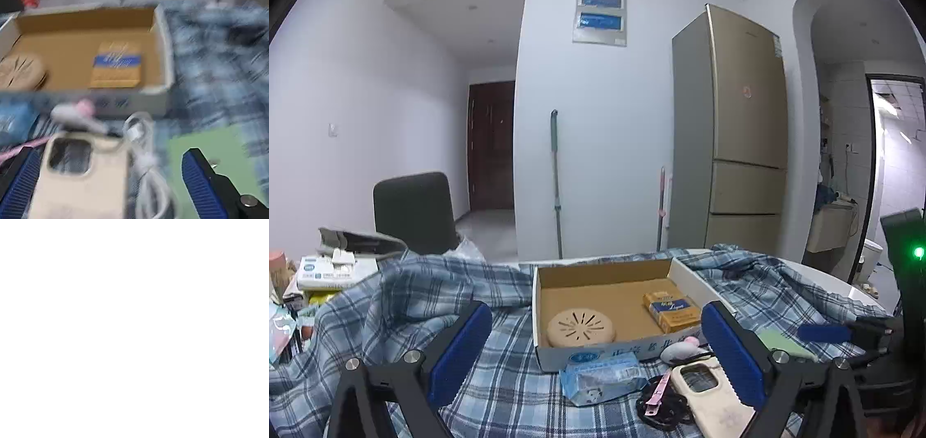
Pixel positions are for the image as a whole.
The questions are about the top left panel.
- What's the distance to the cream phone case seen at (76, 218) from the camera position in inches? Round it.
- 6 inches
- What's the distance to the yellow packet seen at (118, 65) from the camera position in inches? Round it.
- 11 inches
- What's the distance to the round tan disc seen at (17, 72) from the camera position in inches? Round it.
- 11 inches
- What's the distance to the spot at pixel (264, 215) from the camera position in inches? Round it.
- 3 inches
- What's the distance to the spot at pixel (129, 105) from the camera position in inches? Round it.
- 9 inches
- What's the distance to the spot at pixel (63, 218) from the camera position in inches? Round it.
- 6 inches
